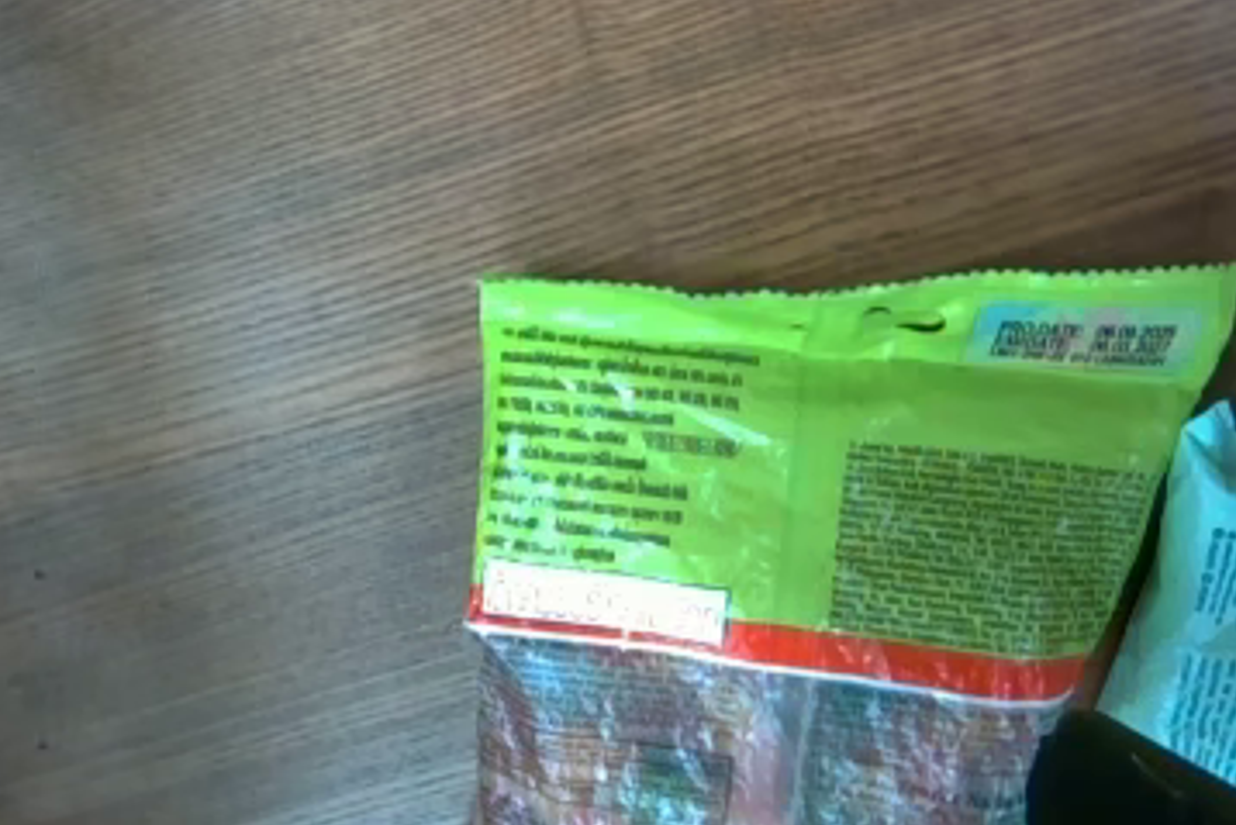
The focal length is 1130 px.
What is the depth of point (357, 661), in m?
0.27
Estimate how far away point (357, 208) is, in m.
0.26
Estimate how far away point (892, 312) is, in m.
0.22
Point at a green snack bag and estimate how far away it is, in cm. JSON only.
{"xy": [816, 481], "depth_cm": 22.0}
